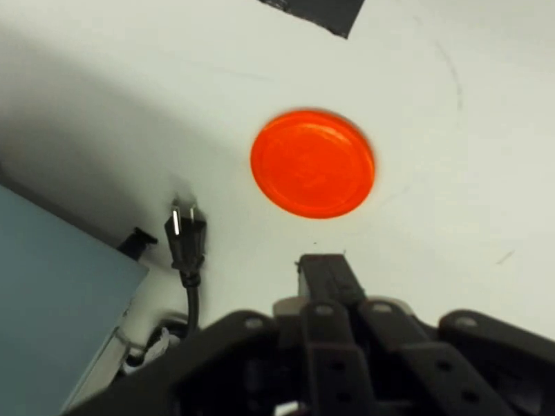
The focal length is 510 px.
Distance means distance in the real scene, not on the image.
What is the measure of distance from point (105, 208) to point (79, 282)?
0.068m

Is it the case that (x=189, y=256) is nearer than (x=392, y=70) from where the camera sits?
No

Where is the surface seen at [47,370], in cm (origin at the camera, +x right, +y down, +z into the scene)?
(-11.7, 8.3, 24.6)

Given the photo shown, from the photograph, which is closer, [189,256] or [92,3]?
[92,3]

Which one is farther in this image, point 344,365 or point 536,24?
point 536,24

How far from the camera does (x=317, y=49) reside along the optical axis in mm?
238

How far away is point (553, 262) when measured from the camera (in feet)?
0.918

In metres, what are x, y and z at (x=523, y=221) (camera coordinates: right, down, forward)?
(0.123, 0.007, 0.269)

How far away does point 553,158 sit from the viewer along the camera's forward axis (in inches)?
9.62

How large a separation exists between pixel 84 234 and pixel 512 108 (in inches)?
9.71

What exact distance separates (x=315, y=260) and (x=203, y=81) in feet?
0.459

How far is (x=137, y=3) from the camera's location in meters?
0.245

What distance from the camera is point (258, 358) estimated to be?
117 mm

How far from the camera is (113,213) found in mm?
342

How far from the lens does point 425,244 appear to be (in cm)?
29.3

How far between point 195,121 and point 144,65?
4.0cm

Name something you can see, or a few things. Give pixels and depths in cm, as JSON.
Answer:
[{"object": "orange disc", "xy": [313, 164], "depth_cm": 27.6}, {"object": "tabletop", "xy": [515, 173], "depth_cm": 25.3}]

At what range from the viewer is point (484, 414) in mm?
87
